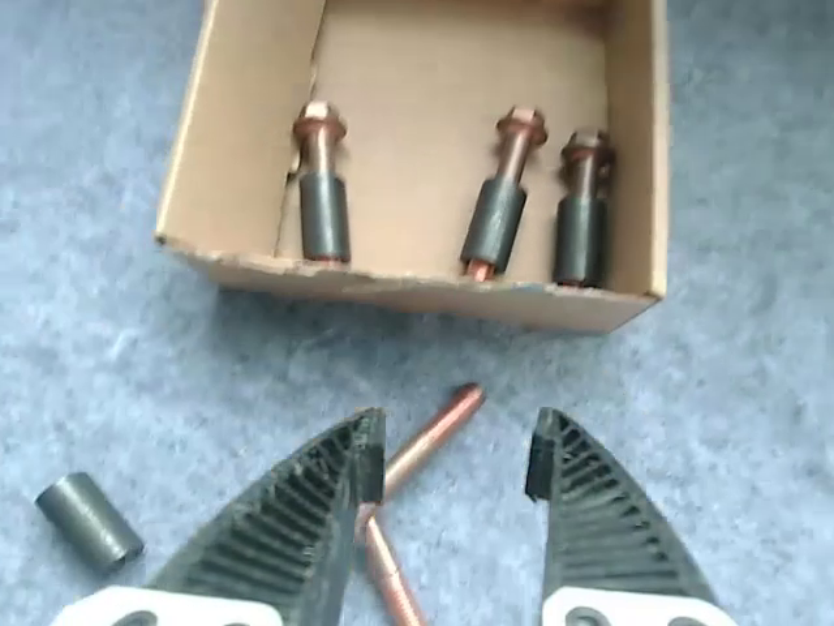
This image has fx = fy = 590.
<question>Estimate the offset from the camera to the copper bolt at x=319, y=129 in inches, expressed along x right, y up, z backward.</question>
<answer>[-1.7, 2.8, -8.9]</answer>
